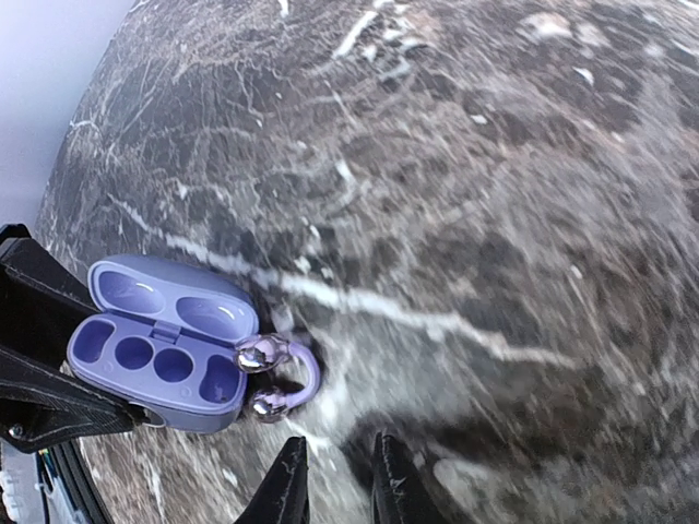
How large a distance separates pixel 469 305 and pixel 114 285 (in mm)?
110

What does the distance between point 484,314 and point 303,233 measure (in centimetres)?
6.5

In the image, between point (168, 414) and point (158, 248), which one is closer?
point (168, 414)

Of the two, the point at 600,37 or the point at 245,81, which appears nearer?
the point at 600,37

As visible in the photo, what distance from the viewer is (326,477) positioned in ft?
0.343

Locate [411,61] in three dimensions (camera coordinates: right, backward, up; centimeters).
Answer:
(2.4, -11.3, 6.8)

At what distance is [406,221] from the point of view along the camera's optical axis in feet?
0.344

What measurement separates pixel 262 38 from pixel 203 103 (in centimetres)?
4.6

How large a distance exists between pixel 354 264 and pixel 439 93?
6.0 cm

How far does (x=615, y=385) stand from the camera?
6.8cm

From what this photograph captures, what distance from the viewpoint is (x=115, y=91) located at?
28.0cm

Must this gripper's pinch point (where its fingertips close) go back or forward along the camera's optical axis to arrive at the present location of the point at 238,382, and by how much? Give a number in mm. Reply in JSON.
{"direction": "forward", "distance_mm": 20}

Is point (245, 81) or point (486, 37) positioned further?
point (245, 81)

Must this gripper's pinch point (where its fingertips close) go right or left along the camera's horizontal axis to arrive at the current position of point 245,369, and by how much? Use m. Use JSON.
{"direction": "left", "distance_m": 0.031}

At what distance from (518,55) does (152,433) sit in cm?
21.9

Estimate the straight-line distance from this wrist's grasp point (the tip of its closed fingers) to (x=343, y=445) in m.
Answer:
0.010

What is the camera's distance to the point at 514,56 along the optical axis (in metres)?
0.093

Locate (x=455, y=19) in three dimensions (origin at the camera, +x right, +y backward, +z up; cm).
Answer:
(4.0, -10.6, 8.4)

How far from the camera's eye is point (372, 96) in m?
0.119

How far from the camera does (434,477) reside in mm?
87

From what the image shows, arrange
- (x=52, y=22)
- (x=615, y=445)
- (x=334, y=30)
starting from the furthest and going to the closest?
1. (x=52, y=22)
2. (x=334, y=30)
3. (x=615, y=445)

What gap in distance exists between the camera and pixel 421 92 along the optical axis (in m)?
0.109

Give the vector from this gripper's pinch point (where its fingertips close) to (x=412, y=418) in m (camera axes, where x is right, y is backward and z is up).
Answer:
(0.019, 0.000, 0.010)

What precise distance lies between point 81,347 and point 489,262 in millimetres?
127

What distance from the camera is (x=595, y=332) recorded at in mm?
73

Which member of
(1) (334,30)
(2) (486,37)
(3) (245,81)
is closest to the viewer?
(2) (486,37)

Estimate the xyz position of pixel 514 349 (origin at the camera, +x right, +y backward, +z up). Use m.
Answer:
(0.043, -0.083, -0.021)
